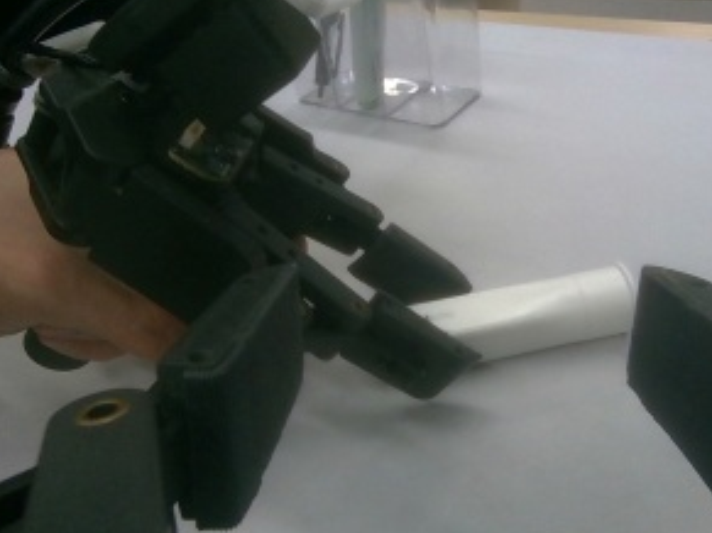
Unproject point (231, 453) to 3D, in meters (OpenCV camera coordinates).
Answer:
(-0.016, 0.025, 0.073)

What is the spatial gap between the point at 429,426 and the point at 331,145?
215 millimetres

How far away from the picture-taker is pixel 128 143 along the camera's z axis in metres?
0.133

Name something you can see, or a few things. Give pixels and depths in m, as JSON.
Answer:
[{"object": "stick", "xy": [534, 311], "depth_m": 0.177}]

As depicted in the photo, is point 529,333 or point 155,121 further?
point 529,333

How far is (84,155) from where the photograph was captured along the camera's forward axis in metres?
0.127

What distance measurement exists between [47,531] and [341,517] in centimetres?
12.4

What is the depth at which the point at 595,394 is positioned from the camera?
0.173 m

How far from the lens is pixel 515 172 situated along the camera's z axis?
0.282 m

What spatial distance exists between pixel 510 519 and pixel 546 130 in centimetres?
23.4

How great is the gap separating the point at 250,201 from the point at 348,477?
0.318 feet

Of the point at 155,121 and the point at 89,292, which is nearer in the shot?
the point at 155,121

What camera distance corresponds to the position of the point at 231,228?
0.140 meters

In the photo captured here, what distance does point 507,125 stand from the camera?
321mm

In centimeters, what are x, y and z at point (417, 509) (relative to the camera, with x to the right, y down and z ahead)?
(1.9, 7.3, 15.9)

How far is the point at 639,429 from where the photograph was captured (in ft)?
0.525

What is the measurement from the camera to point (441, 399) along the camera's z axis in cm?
18.5

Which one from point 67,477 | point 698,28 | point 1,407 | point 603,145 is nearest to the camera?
point 67,477
